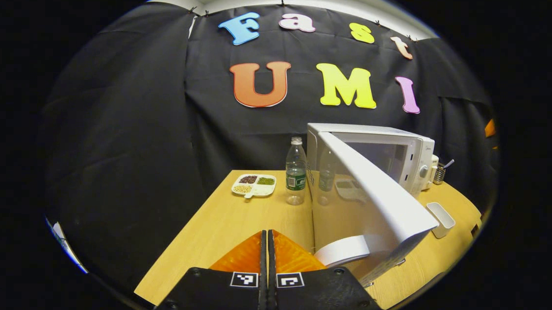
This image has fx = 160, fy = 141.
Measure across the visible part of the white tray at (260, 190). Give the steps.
True size ≈ 16.3 cm
Edge pixels: (232, 186), (275, 186)
Size in pixels = 275 - 232 = 43 px
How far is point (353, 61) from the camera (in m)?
0.670
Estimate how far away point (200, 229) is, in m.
0.350
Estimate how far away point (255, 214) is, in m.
0.429
